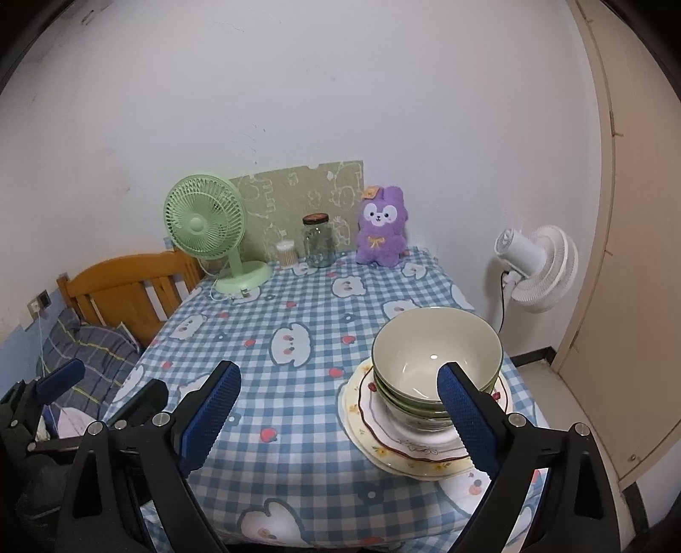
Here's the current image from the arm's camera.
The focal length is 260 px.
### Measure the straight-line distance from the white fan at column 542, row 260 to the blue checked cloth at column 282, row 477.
81.6 centimeters

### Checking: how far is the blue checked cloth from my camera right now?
24.3 centimeters

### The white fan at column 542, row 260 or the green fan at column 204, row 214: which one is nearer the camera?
the green fan

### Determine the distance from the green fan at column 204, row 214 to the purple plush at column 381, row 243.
43.8 centimeters

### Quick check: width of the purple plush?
11.9 centimeters

